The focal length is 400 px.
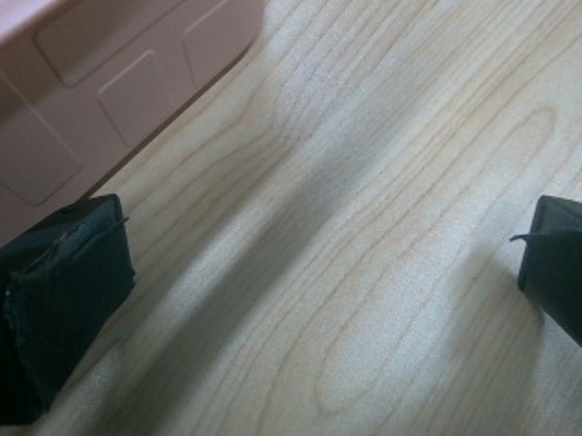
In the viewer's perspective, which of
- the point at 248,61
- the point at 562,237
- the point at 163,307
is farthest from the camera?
the point at 248,61

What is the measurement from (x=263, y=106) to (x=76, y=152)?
0.051 meters

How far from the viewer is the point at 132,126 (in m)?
0.098

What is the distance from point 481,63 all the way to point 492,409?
97 millimetres

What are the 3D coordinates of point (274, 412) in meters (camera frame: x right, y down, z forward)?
(-0.003, 0.041, 0.085)

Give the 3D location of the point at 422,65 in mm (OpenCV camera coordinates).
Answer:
(40, -46, 121)

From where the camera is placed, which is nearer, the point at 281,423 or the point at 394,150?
the point at 281,423

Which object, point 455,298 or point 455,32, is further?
point 455,32

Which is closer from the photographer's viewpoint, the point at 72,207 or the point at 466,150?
the point at 72,207

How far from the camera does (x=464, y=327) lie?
9.1 cm

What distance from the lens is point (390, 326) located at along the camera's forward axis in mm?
92

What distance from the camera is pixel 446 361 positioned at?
0.089 m

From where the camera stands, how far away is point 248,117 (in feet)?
0.371

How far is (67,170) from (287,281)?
0.181 ft

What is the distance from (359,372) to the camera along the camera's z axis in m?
0.088

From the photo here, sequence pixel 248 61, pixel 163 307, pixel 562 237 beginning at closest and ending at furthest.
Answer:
1. pixel 562 237
2. pixel 163 307
3. pixel 248 61

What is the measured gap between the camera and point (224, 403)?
8.5 centimetres

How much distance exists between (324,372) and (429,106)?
0.079 m

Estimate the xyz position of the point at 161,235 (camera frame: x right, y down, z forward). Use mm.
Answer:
(-32, 4, 100)

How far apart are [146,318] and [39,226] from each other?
3.2 cm

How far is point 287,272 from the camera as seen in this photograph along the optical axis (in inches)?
3.79

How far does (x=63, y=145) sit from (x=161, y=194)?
0.027 m

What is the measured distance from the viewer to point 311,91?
0.117 metres
